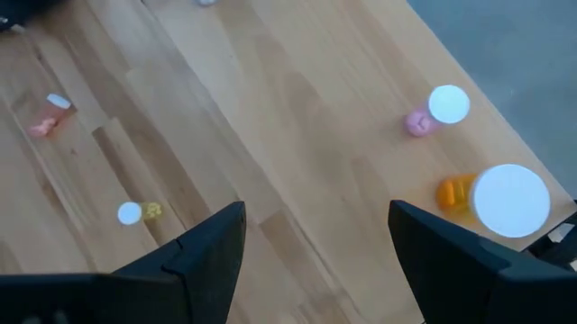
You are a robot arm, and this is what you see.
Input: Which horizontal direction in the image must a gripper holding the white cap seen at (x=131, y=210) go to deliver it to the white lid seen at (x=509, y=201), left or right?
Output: right
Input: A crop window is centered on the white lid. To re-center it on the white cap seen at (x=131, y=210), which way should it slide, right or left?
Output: left
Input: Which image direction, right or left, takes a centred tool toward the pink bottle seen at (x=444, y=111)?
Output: right
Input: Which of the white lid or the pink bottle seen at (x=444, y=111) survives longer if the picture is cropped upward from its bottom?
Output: the pink bottle
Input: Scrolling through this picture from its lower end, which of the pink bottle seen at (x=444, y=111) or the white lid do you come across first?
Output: the white lid
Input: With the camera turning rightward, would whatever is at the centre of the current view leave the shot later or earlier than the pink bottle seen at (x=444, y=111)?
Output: earlier
